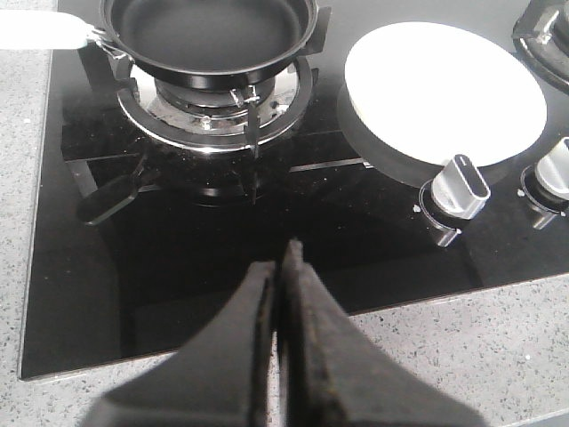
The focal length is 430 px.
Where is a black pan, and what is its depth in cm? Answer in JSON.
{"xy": [212, 44], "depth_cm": 33.8}
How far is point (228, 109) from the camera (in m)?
0.374
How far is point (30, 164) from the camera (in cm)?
35.1
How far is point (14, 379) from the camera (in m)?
0.260
